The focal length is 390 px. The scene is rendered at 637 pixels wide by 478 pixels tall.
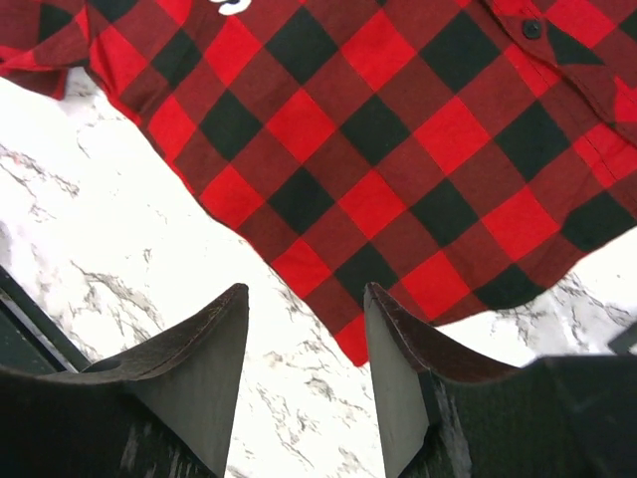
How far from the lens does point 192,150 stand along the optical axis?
299 millimetres

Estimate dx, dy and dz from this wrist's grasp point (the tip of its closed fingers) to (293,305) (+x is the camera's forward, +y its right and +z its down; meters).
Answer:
(0.174, -0.017, 0.033)

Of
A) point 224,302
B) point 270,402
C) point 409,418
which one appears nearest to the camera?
point 409,418

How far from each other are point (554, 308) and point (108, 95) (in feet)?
1.246

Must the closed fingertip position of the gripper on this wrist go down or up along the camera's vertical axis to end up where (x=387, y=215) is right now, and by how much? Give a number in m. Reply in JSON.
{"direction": "up", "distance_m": 0.039}

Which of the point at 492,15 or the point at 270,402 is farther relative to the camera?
the point at 270,402

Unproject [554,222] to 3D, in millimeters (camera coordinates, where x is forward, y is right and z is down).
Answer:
(274, 165, -13)

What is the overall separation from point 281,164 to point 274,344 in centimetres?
15.0

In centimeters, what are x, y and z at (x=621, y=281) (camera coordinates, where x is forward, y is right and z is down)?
(27.6, 21.4, 2.9)

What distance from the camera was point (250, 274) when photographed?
0.326 m

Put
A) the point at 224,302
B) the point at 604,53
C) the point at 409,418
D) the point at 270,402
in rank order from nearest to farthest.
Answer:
the point at 409,418, the point at 224,302, the point at 604,53, the point at 270,402

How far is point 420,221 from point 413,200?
1.6cm

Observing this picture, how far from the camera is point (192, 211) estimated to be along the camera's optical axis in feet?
1.078

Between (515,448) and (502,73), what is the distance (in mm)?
286

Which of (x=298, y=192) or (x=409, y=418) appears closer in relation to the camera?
(x=409, y=418)

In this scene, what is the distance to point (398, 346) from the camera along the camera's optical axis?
0.283 ft

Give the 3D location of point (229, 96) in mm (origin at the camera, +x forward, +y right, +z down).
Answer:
(282, -67, -105)

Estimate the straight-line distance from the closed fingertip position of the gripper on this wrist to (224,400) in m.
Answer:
0.051

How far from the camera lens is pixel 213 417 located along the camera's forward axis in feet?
0.328

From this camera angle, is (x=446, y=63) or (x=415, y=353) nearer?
(x=415, y=353)

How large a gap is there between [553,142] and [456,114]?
0.228 ft

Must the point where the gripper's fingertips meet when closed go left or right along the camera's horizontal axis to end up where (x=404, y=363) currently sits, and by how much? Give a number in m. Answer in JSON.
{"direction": "right", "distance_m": 0.023}

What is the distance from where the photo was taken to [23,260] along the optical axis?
1.204 ft

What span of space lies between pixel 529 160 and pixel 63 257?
40.1cm

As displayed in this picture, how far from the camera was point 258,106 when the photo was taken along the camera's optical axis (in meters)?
0.280

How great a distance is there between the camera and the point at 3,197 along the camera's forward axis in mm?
362

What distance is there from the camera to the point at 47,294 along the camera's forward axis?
14.45 inches
